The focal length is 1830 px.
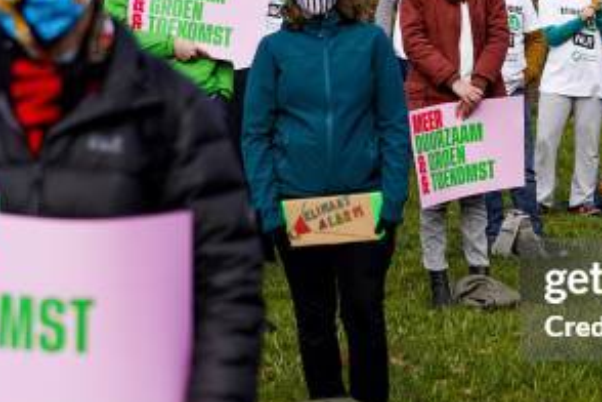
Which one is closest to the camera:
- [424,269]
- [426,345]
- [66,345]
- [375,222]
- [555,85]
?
[66,345]

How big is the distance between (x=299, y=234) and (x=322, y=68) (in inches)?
26.0

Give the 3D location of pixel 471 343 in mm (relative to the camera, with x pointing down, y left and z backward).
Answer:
(741, -889, -9530)

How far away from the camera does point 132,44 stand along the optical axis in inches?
141

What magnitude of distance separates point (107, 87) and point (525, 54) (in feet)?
32.9

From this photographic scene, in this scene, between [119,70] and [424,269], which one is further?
[424,269]

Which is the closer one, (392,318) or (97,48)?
(97,48)

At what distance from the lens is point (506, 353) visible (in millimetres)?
9287

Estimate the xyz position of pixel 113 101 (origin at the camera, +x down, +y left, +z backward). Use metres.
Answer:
(-0.19, 0.35, -3.44)

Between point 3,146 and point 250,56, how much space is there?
5345mm

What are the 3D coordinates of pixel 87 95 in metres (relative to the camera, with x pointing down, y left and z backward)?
(-0.20, 0.40, -3.50)

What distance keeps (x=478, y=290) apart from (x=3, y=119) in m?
7.45

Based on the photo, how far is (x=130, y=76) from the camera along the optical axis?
349 cm

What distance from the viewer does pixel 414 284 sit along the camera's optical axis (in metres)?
11.7

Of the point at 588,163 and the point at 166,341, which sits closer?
the point at 166,341

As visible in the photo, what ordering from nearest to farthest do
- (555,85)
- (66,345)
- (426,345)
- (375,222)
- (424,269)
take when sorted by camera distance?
(66,345), (375,222), (426,345), (424,269), (555,85)

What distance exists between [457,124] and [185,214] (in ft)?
24.5

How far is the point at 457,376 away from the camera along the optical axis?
887 cm

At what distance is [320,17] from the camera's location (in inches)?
286

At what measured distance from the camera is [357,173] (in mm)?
7272

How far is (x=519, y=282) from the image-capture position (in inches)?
460

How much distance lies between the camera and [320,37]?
23.9ft

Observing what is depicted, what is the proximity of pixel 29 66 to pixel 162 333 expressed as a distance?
58 cm
